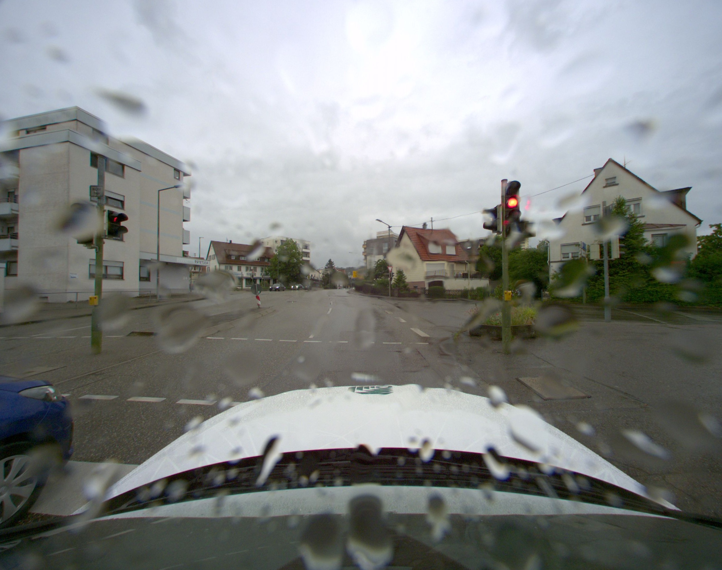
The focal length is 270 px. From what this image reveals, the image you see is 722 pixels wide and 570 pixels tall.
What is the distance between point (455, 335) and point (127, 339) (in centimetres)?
878

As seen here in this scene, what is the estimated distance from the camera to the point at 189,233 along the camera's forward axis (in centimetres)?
3242

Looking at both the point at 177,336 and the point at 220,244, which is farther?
the point at 220,244

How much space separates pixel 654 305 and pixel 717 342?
15.9 m

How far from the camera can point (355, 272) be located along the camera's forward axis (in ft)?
206

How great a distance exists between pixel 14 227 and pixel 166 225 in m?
10.3

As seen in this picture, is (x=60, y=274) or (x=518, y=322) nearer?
(x=518, y=322)

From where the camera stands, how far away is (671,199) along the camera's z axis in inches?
741

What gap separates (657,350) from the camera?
5.14m

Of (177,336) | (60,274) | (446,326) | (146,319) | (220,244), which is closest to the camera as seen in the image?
(177,336)

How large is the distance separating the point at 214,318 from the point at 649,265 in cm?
2528

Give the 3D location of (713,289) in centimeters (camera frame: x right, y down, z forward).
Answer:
(2010, 36, 1565)

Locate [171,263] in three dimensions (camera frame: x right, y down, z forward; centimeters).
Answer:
(-2166, -220, 3006)

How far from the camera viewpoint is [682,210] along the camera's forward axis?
18481 mm

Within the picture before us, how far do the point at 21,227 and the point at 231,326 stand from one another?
2558 cm

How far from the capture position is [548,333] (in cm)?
711

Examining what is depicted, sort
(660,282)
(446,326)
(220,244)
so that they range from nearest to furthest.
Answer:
1. (446,326)
2. (660,282)
3. (220,244)

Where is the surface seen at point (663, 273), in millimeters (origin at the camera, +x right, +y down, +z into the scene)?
(19547, -648, 17777)

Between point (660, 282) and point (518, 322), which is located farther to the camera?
point (660, 282)

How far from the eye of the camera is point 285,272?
72.0 m

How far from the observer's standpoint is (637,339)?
240 inches

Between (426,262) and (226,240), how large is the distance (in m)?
63.7

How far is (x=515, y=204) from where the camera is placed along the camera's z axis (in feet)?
17.4
